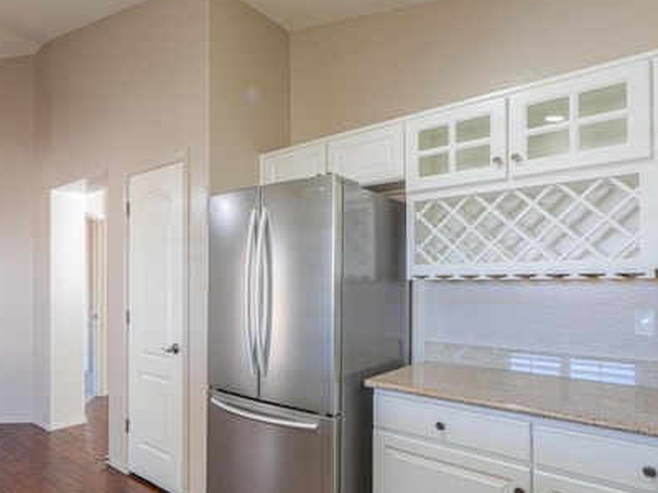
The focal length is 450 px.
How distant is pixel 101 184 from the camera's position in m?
3.58

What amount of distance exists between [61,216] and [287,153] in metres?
2.44

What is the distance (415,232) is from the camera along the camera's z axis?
236cm

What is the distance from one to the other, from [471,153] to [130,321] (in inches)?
96.0

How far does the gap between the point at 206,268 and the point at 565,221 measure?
6.01ft

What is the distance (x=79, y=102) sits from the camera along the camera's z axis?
11.6 feet

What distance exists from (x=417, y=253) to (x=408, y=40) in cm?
134

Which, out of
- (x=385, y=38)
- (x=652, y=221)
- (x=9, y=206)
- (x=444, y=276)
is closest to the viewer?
(x=652, y=221)

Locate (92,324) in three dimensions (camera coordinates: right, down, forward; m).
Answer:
(-3.11, 1.03, 5.52)

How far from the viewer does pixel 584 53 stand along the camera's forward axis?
7.54 feet

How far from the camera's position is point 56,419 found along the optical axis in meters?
3.71

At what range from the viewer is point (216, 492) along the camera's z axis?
2.27 metres

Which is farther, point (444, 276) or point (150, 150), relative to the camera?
point (150, 150)

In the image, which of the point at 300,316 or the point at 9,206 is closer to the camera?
the point at 300,316

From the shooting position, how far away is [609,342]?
2106 millimetres

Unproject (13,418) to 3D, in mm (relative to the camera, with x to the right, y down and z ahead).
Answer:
(-2964, 1617, 3814)

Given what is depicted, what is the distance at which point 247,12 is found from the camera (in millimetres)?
2983

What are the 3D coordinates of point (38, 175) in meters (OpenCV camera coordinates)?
(-2.73, -0.67, 3.97)

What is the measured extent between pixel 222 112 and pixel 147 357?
1.69 meters

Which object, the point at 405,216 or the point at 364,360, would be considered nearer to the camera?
the point at 364,360

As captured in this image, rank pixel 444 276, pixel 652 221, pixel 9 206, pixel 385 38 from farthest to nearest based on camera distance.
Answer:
pixel 9 206
pixel 385 38
pixel 444 276
pixel 652 221

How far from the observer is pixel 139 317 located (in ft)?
9.82

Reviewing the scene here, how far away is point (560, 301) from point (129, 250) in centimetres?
268
